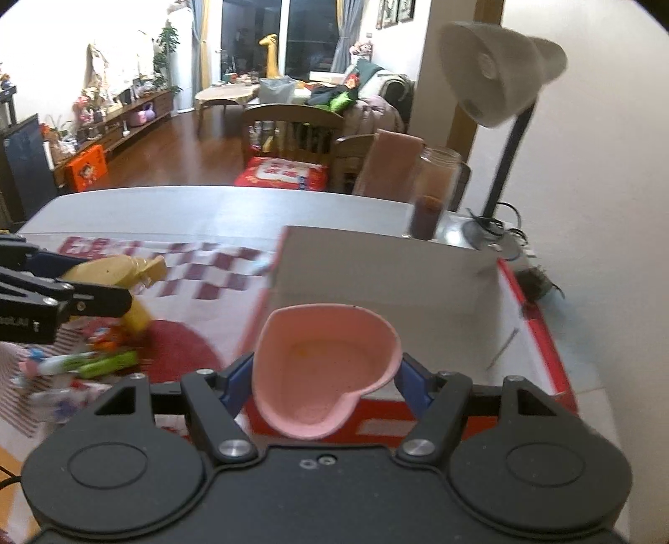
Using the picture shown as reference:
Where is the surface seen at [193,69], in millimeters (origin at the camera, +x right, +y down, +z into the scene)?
(-1960, -3169, 3427)

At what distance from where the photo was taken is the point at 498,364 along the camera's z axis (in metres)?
0.323

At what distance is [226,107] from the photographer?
11.786 feet

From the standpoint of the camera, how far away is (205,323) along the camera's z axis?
0.371 metres

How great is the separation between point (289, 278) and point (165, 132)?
3.800 metres

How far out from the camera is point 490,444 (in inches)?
2.09

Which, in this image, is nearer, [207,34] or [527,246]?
[527,246]

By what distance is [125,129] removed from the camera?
262.1 cm

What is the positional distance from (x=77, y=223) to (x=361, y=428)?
68.9cm

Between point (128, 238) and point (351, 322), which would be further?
point (128, 238)

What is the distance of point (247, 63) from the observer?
3.625 metres

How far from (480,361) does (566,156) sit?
0.527m

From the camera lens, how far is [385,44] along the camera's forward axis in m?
2.519

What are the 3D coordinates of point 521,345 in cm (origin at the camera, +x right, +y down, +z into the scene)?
(20.6, 6.2, 28.2)

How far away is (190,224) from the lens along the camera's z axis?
0.525 meters

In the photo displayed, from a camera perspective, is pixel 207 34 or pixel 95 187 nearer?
pixel 95 187

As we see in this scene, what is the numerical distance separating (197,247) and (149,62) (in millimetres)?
4206

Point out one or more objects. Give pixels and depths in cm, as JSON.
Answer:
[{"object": "pink heart-shaped dish", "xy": [326, 368], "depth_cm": 13.9}]
